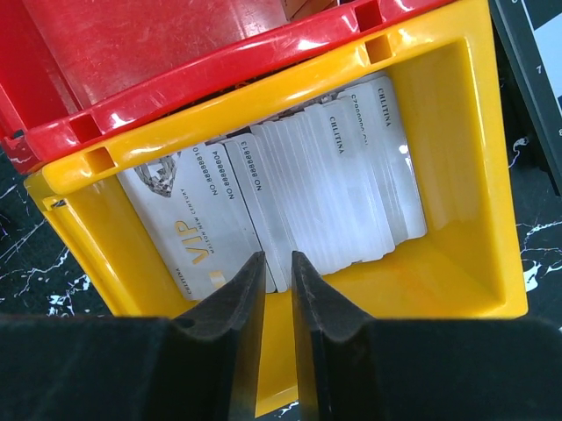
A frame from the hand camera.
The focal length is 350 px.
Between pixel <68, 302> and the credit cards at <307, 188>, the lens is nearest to the credit cards at <307, 188>.
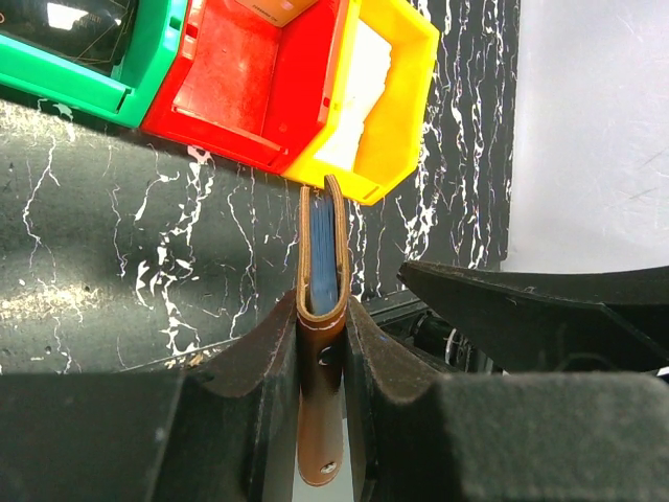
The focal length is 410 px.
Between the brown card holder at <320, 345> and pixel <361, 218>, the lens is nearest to the brown card holder at <320, 345>.
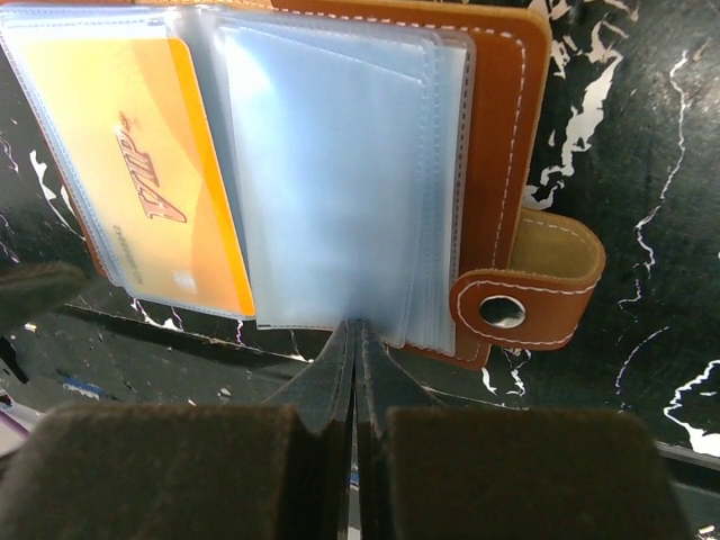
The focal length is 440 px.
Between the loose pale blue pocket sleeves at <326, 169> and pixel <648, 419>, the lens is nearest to the loose pale blue pocket sleeves at <326, 169>.
